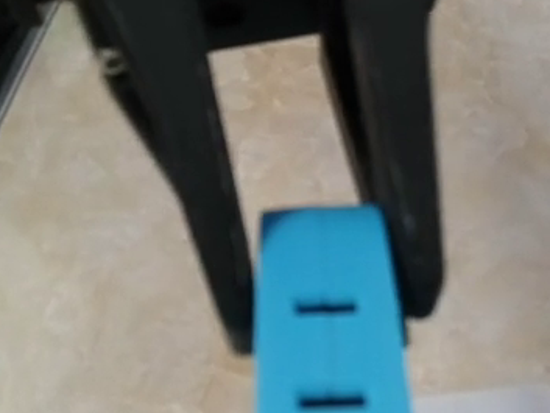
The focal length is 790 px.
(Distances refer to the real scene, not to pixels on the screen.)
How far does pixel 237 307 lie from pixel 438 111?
0.28 metres

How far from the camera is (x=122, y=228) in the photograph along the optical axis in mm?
337

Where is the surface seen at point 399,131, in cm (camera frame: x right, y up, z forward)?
(1.5, 0.9, 9.8)

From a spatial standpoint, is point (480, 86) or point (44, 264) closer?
point (44, 264)

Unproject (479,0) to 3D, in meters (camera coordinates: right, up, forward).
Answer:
(0.112, 0.113, 0.418)

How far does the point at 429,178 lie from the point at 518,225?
229mm

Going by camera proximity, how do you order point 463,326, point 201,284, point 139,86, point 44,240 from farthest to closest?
1. point 44,240
2. point 201,284
3. point 463,326
4. point 139,86

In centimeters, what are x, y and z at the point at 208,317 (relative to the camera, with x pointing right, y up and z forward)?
(-2.6, -4.2, 30.2)

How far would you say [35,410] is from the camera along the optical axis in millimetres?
283

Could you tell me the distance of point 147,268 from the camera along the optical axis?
0.32 metres

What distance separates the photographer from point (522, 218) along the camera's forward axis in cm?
31.5

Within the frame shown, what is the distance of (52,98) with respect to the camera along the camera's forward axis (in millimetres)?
403

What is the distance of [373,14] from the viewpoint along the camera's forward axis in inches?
3.89

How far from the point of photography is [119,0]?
0.10 m

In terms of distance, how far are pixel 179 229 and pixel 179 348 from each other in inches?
2.27

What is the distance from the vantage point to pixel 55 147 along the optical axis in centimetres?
37.7

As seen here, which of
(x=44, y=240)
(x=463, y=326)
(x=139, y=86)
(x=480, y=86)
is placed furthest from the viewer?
(x=480, y=86)

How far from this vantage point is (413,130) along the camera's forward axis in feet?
0.32

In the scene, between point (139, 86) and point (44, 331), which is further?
point (44, 331)

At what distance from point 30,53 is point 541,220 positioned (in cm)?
28.9

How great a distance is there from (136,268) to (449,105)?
0.531 feet

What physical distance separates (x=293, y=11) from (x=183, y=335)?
171 mm
